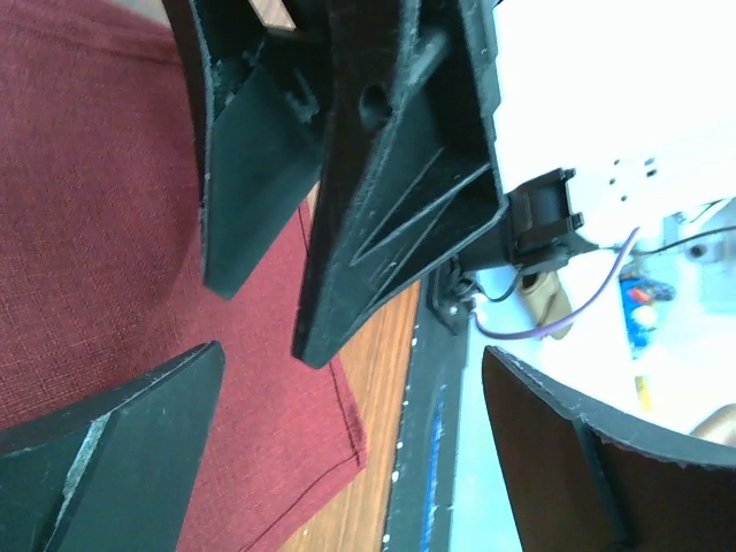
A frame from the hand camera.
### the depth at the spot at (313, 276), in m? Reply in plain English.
The camera depth at the spot at (313, 276) is 0.125 meters.

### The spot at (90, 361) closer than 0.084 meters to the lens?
No

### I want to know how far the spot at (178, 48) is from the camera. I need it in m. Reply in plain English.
The spot at (178, 48) has a depth from the camera of 0.137 meters.

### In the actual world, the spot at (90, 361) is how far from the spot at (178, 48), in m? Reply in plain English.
The spot at (90, 361) and the spot at (178, 48) are 0.110 meters apart.

